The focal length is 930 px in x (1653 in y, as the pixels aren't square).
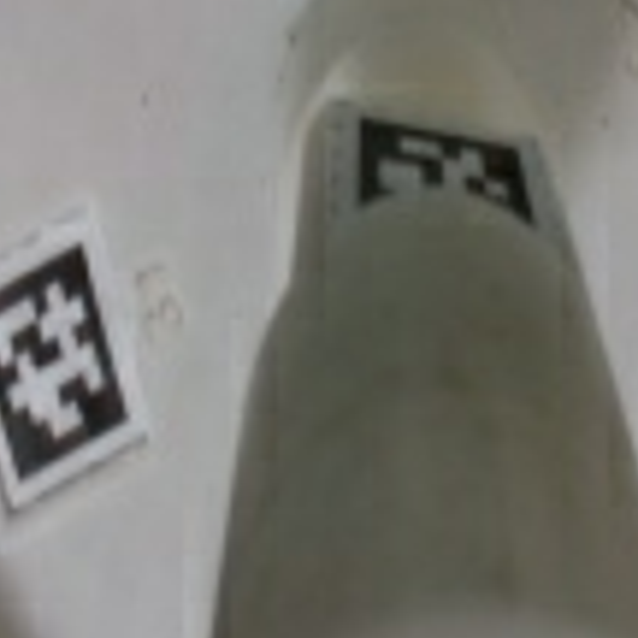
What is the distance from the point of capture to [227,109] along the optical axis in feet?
0.580

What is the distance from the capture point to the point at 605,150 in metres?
0.181

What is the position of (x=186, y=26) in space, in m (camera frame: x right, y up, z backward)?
(-0.024, 0.030, -0.173)

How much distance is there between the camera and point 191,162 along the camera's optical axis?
0.179 metres

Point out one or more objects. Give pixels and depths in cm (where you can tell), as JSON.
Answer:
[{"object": "leg", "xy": [451, 499]}, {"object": "disc", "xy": [8, 26], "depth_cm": 17.1}]

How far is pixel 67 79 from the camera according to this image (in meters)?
0.174

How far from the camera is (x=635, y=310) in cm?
19.0

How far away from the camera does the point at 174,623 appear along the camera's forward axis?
0.202 metres

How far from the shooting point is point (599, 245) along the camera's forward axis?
18.6 centimetres

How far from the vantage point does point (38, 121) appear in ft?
0.576
